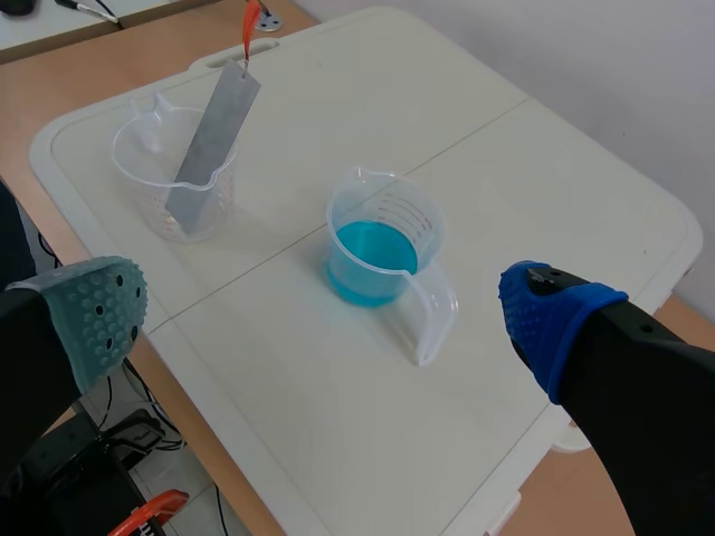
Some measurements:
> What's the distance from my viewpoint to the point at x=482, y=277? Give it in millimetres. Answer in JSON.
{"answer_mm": 421}
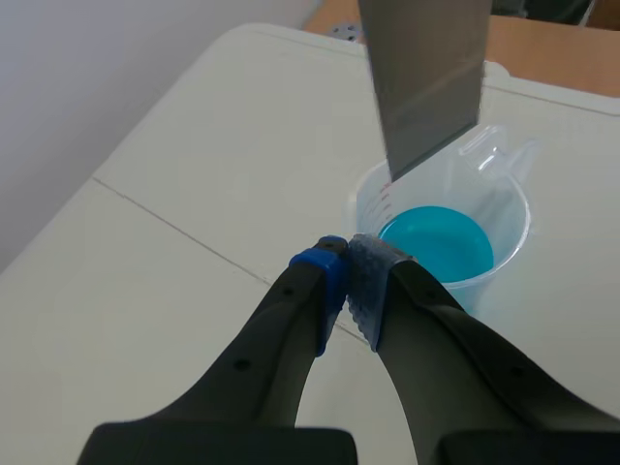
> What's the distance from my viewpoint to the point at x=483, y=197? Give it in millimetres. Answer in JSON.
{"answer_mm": 240}
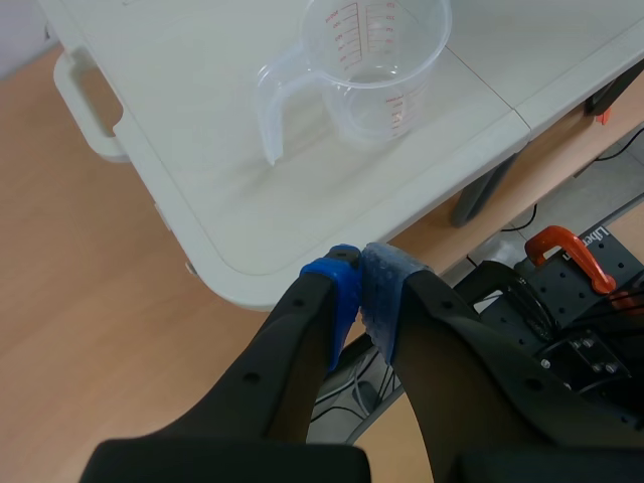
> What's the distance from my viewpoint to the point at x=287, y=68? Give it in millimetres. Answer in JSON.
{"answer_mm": 247}
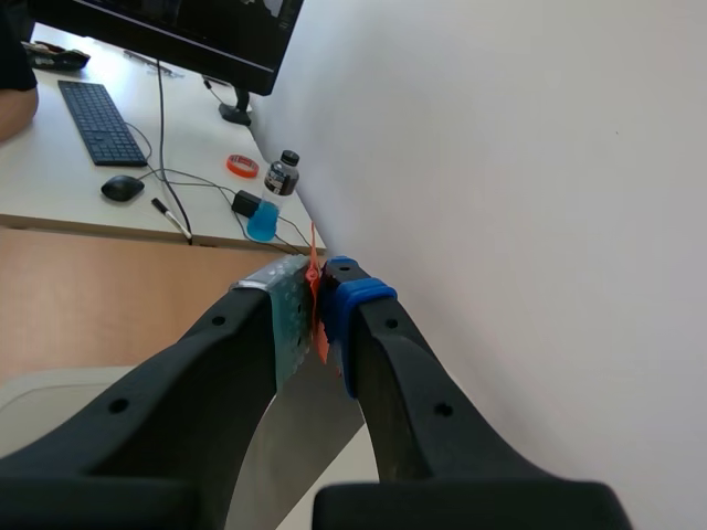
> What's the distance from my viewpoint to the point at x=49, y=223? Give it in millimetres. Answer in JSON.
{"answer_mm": 780}
